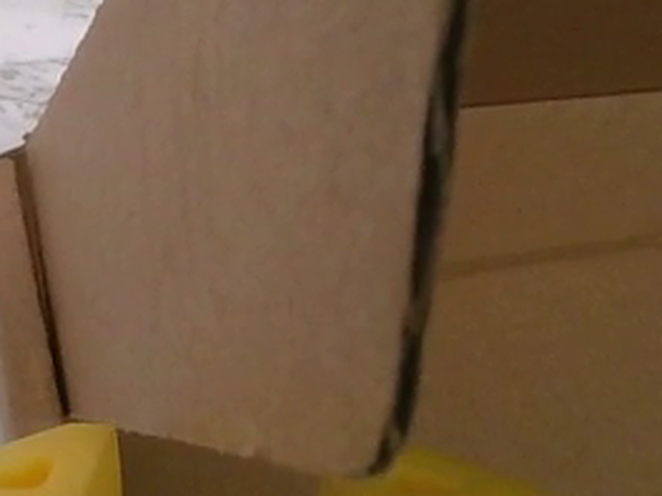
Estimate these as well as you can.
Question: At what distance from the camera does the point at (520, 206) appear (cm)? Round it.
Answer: Around 23 cm.

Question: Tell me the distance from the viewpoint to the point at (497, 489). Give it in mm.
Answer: Around 81 mm.

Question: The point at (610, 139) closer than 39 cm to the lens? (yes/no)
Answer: Yes.

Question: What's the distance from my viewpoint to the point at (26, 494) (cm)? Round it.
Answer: Around 8 cm.

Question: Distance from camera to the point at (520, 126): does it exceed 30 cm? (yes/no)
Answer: No.

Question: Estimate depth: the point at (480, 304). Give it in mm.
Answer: Around 237 mm.

